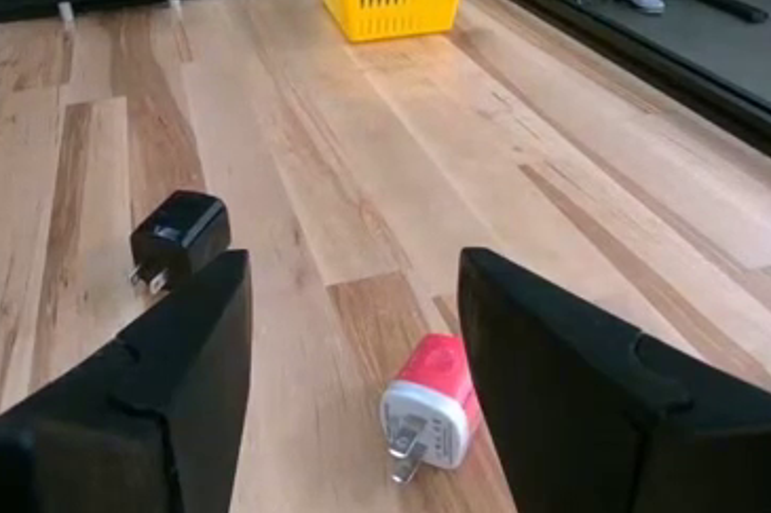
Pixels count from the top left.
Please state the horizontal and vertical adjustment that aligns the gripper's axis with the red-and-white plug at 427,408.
Right 1.2in; down 3.8in

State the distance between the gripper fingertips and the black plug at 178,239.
8.3in

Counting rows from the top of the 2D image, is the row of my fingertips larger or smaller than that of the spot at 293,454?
Smaller

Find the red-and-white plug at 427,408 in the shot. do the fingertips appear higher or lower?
Higher

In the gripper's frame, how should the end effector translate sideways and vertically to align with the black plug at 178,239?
Left 2.6in; down 3.4in

